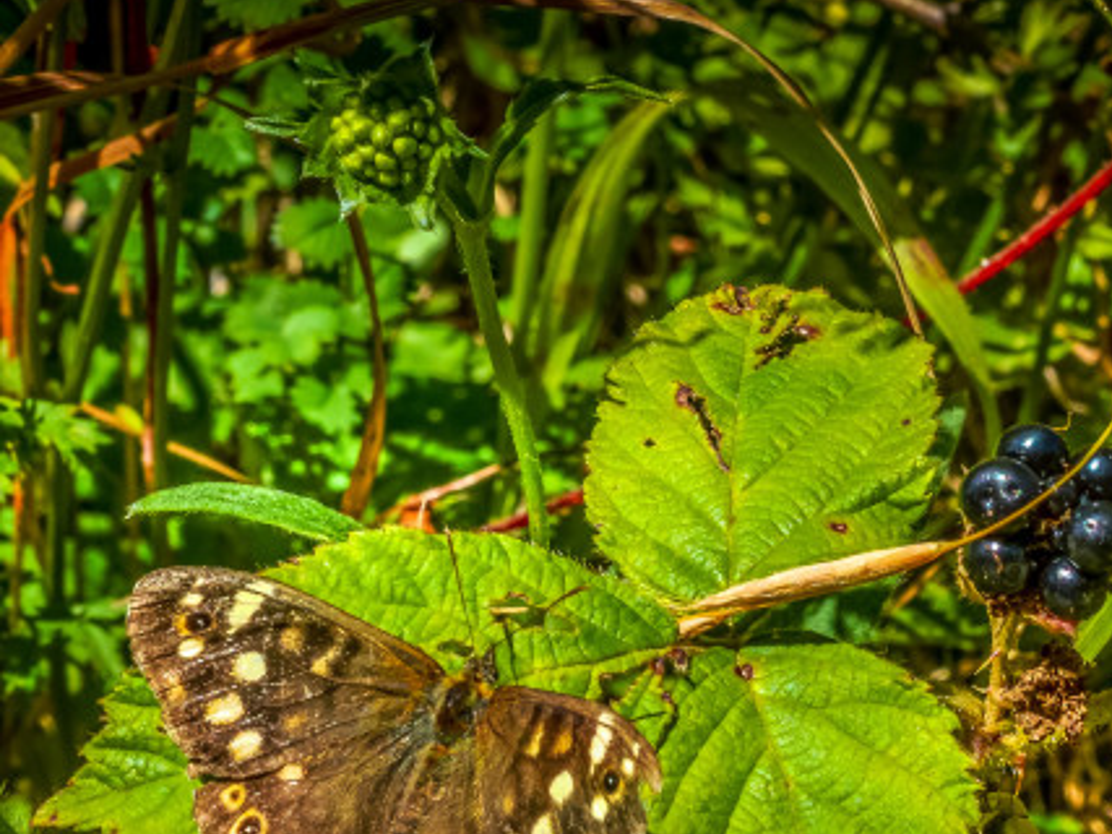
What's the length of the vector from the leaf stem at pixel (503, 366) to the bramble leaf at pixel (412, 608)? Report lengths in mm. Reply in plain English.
The Euclidean distance from the leaf stem at pixel (503, 366) to the bramble leaf at pixel (412, 608) measures 22 millimetres.

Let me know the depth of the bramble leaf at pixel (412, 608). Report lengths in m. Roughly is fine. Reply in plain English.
From where the picture was taken, the bramble leaf at pixel (412, 608) is about 0.21 metres away.

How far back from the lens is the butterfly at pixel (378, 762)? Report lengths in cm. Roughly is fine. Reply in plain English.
The distance between the lens and the butterfly at pixel (378, 762) is 21 centimetres.

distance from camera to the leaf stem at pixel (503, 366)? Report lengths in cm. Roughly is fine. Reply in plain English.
Along the camera's viewing axis, the leaf stem at pixel (503, 366) is 21 centimetres out.

